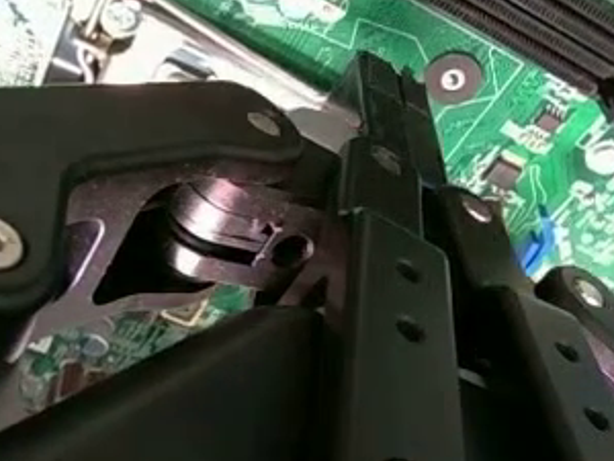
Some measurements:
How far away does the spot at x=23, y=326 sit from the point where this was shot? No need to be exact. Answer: About 7 centimeters.
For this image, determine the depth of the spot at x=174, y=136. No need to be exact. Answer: 11 centimeters or so.
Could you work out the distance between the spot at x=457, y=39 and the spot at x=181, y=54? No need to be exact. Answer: 6 centimeters or so.
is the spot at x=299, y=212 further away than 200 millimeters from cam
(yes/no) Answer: no
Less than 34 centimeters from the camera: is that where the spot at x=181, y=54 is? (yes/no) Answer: yes
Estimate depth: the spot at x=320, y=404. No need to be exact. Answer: Depth: 8 centimeters.
